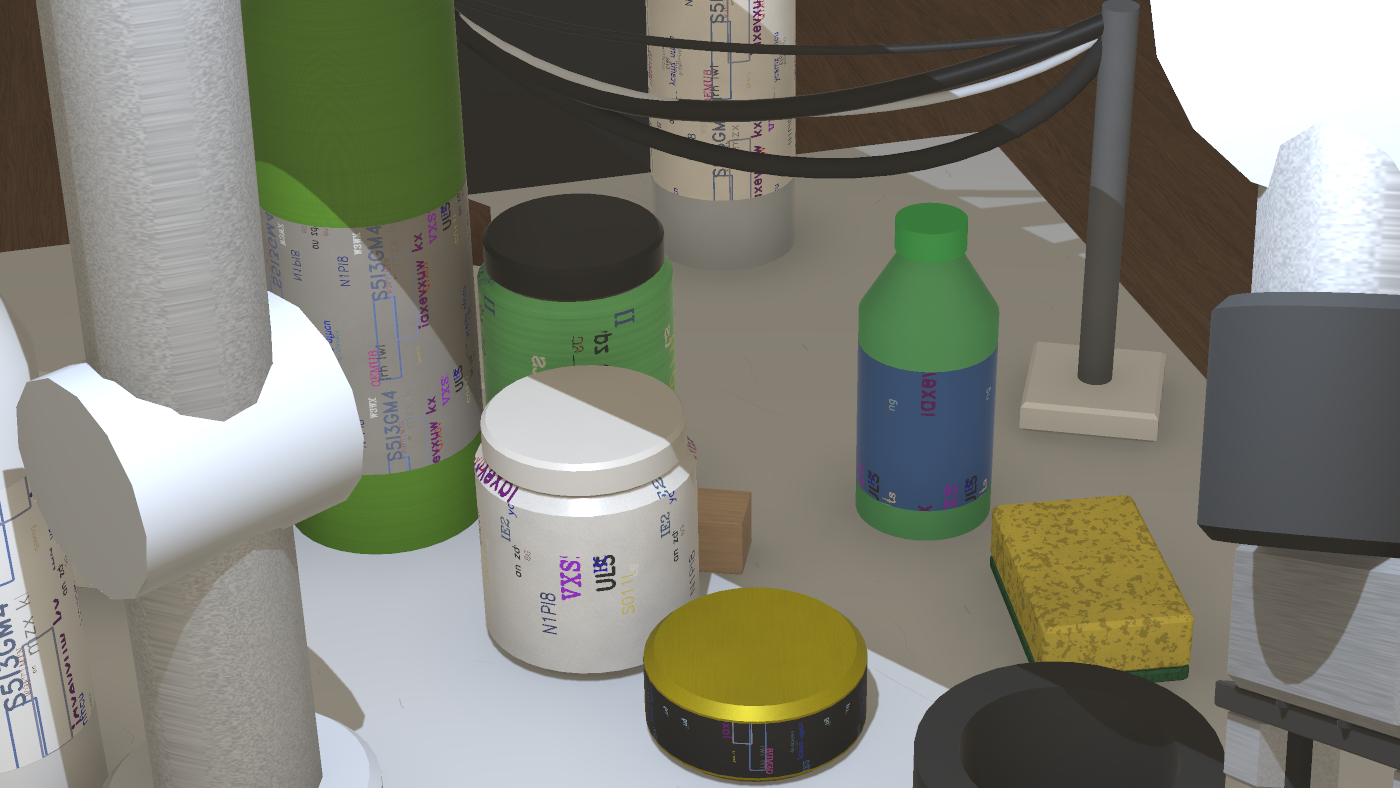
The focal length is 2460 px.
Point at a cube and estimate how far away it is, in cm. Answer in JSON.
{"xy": [724, 530], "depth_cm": 102.6}
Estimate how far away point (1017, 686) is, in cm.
88.5
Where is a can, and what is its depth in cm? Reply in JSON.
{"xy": [755, 684], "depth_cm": 91.0}
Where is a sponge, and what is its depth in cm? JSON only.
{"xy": [1091, 587], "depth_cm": 96.9}
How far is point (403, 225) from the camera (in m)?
0.983
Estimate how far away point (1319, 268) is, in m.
0.488
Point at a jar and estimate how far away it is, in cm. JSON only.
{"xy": [585, 516], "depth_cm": 93.1}
